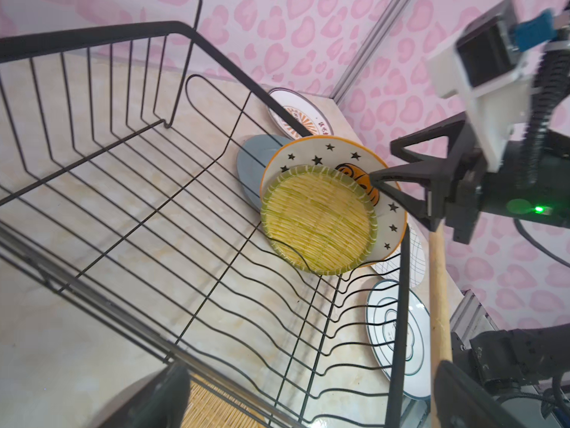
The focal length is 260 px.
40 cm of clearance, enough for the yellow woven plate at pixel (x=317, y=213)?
Yep.
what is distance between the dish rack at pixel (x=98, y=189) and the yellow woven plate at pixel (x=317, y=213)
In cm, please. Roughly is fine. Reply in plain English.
About 28 cm, straight-line.
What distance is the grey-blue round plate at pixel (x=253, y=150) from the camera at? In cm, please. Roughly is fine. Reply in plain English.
52 cm or so.
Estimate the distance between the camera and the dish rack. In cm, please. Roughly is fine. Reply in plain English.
Around 33 cm.
